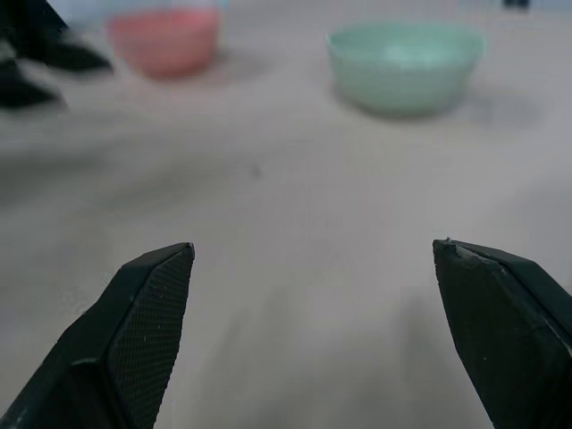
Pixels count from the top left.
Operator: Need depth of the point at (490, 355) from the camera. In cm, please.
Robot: 7.2
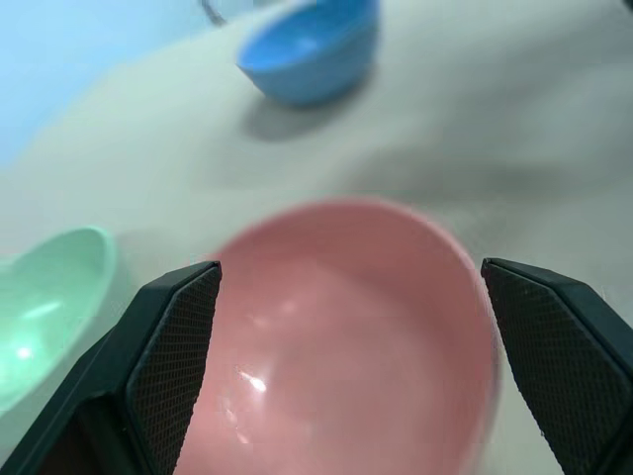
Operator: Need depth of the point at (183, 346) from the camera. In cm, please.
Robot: 7.6
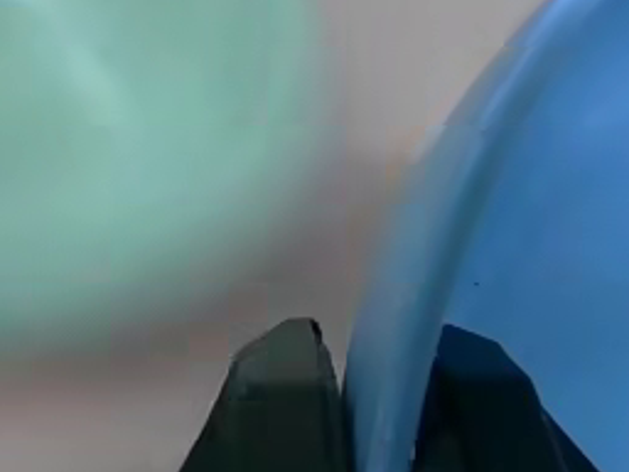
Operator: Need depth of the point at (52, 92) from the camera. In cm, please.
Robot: 20.9
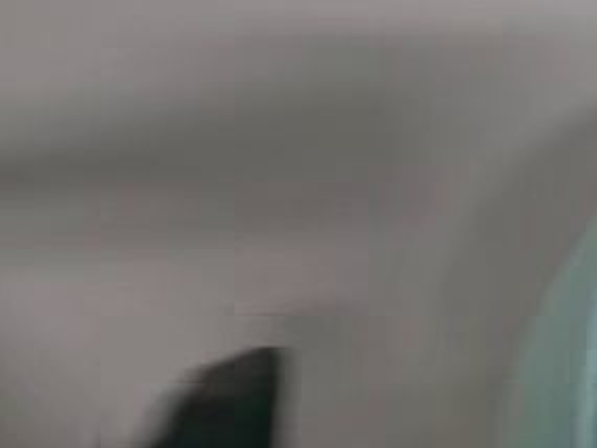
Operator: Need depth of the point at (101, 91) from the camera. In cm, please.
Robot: 13.1
